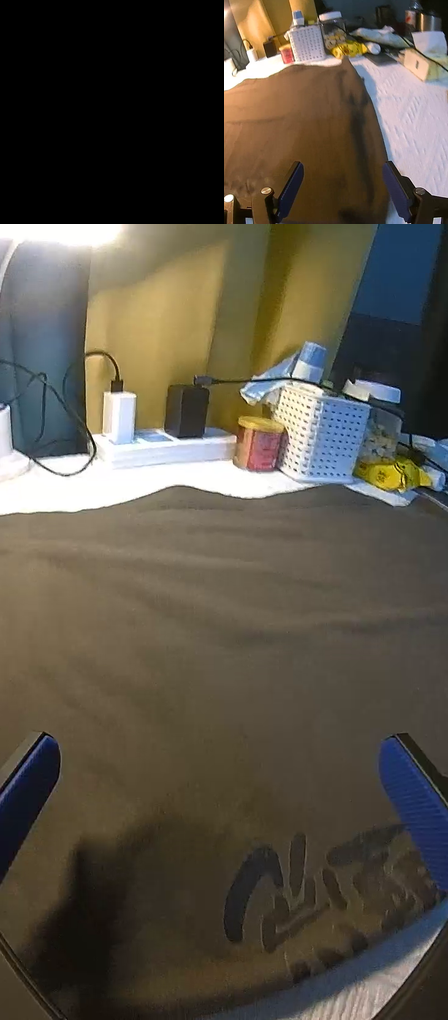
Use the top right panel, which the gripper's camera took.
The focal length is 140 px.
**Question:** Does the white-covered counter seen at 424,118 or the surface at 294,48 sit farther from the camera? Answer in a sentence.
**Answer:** Checking the white-covered counter seen at 424,118 against the surface at 294,48, the farther from the camera turns out to be the surface at 294,48.

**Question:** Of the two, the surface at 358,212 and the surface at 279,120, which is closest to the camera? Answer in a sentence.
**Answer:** Comparing the surface at 358,212 and the surface at 279,120, the smaller distance from the camera belongs to the surface at 358,212.

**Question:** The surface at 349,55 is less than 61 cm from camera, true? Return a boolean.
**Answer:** True

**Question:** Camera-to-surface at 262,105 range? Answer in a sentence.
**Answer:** The photo places the surface at 262,105 at a depth of 27 cm.

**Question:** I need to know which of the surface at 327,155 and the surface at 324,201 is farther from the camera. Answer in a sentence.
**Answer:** In this photo, of the surface at 327,155 and the surface at 324,201, the more distant one is the surface at 327,155.

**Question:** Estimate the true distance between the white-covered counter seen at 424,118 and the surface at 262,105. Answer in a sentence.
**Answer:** Measured point to point, the white-covered counter seen at 424,118 and the surface at 262,105 are 30 cm apart.

